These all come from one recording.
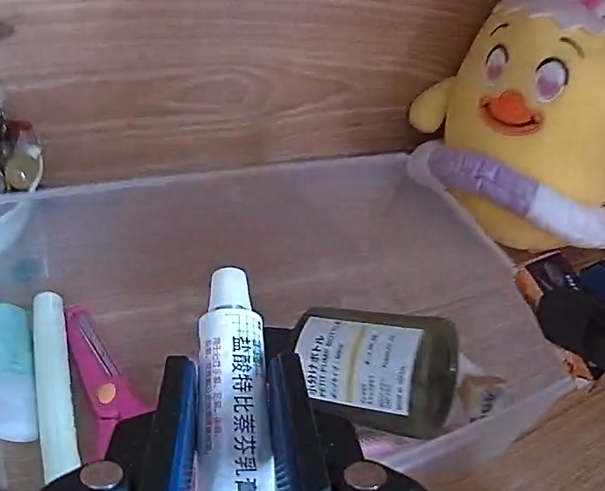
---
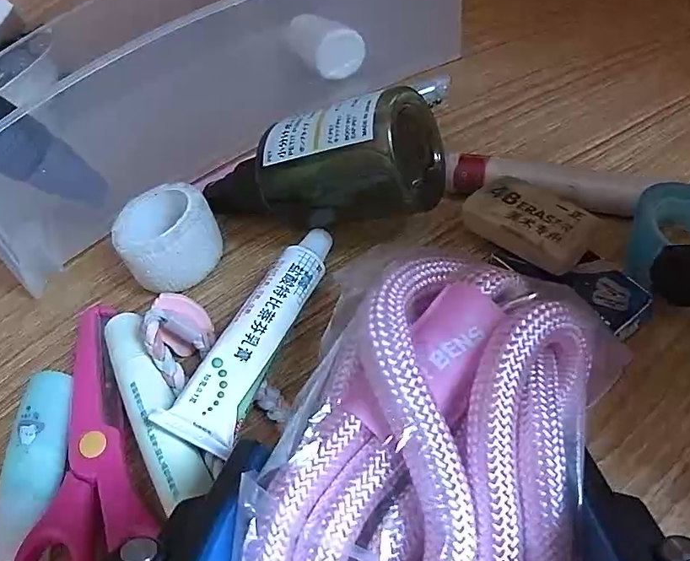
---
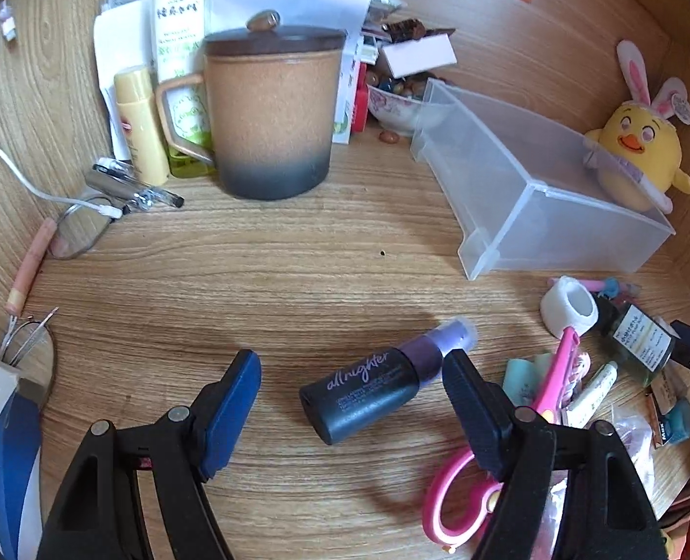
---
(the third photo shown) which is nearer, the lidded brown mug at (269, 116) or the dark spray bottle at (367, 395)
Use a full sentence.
Out of the lidded brown mug at (269, 116) and the dark spray bottle at (367, 395), closest to the camera is the dark spray bottle.
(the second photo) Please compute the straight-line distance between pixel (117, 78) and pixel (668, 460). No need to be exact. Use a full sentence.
The actual distance between pixel (117, 78) and pixel (668, 460) is close to 22 centimeters.
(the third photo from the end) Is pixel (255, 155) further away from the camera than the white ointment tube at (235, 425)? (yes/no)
yes
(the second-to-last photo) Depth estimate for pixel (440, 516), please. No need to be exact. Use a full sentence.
Judging by eye, pixel (440, 516) is 9 centimeters from the camera.
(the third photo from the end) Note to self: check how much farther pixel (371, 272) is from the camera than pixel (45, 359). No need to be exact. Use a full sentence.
From the viewpoint, pixel (371, 272) is farther than pixel (45, 359) by approximately 11 centimeters.
